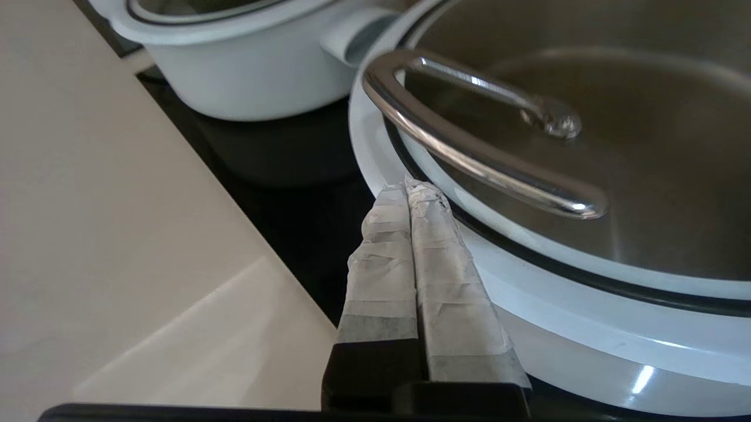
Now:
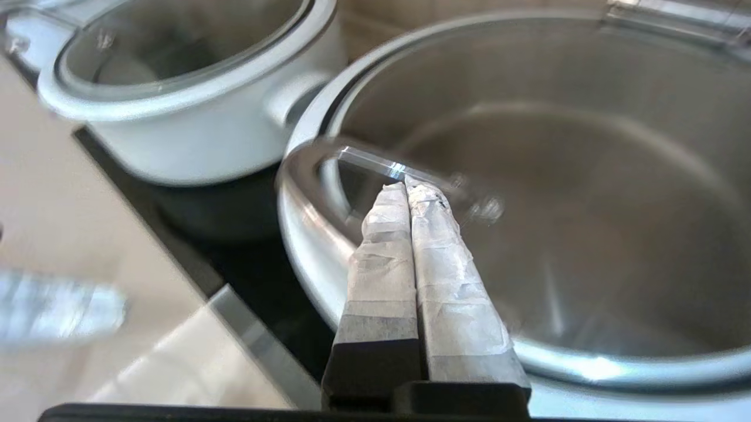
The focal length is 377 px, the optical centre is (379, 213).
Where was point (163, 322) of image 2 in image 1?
[210, 245]
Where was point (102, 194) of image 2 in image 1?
[157, 127]
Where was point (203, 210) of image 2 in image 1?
[253, 145]
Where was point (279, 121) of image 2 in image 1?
[339, 56]
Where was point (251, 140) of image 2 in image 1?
[306, 77]
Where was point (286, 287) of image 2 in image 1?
[332, 221]
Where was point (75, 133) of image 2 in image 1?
[134, 72]
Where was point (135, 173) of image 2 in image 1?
[189, 109]
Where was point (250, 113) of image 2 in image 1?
[307, 46]
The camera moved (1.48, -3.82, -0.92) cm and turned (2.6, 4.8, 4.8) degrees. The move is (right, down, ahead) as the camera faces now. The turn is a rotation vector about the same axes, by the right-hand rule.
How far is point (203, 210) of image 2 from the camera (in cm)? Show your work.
In image 1: (253, 145)
Lens distortion: small
Without the rotation = (253, 145) rotated by (-2.6, -4.8, -4.8) degrees = (213, 173)
Disparity in y = 173 − 210 = -37 px
Pixels from centre = 173 − 213 = -40 px
Depth = (focal length × move down − pixels from centre × move ahead) / disparity = (377 × (-3.82) − (-40) × (-0.92)) / (-37) = (-1440.14 − 36.8) / (-37) = -1476.94 / (-37) = 39.9 cm
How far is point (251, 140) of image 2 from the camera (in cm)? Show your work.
In image 1: (306, 77)
Lens distortion: small
Without the rotation = (306, 77) rotated by (-2.6, -4.8, -4.8) degrees = (263, 101)
Disparity in y = 101 − 140 = -39 px
Pixels from centre = 101 − 213 = -112 px
Depth = (focal length × move down − pixels from centre × move ahead) / disparity = (377 × (-3.82) − (-112) × (-0.92)) / (-39) = (-1440.14 − 103.04) / (-39) = -1543.18 / (-39) = 39.6 cm
